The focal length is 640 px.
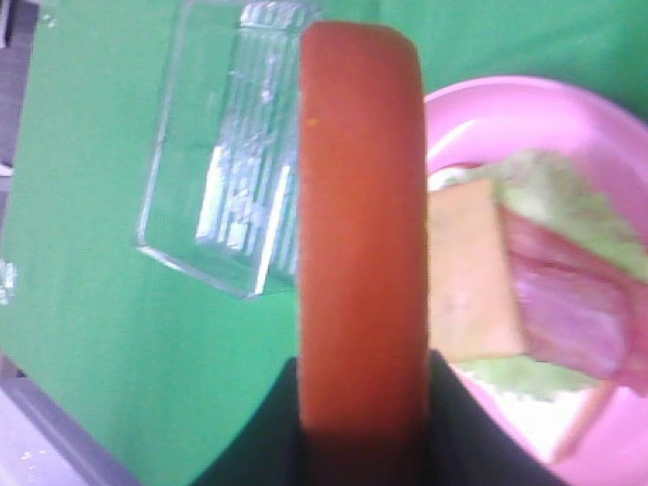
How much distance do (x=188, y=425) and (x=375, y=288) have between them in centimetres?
44.9

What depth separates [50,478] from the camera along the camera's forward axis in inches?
45.40

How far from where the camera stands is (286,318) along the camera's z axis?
1.434 feet

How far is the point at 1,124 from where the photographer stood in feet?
7.59

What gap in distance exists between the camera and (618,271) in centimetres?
27.1

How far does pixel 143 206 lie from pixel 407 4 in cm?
23.3

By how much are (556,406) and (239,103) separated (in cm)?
31.4

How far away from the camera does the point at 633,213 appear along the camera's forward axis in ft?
0.93

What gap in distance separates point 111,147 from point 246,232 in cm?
20.3

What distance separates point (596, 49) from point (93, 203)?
46.3cm

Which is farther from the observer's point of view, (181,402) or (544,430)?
(181,402)

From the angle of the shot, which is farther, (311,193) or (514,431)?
(514,431)

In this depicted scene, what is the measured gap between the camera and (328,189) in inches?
3.46

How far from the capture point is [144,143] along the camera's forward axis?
0.56 meters

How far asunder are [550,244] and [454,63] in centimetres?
13.0

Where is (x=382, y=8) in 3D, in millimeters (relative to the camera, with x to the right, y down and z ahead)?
(37, -148, 401)

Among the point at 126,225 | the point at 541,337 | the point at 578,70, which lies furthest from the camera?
the point at 126,225

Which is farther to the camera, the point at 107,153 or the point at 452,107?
the point at 107,153

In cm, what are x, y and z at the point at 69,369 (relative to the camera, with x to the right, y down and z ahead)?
(-24.0, 11.9, 62.0)

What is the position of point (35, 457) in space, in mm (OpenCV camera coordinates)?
(-523, 389, 1199)

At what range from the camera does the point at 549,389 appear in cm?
28.8

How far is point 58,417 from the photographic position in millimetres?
1290

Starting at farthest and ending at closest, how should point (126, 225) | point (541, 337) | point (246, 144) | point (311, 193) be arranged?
point (126, 225) → point (246, 144) → point (541, 337) → point (311, 193)
